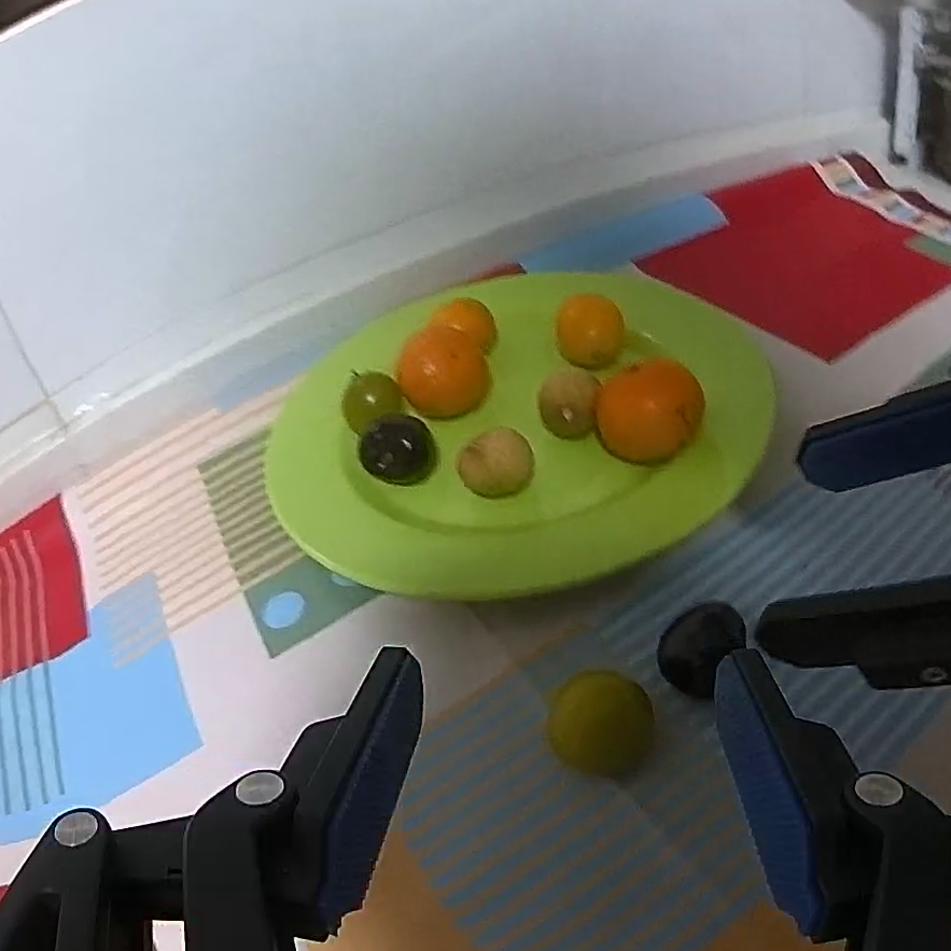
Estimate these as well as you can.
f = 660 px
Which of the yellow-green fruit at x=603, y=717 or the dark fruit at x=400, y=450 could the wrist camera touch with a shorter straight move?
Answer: The yellow-green fruit.
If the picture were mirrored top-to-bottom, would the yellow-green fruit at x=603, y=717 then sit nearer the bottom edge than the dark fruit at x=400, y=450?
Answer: No.
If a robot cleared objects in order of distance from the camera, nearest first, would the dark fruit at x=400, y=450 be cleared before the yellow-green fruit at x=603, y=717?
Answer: No.
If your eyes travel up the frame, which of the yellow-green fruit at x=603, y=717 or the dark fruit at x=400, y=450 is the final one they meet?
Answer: The dark fruit.
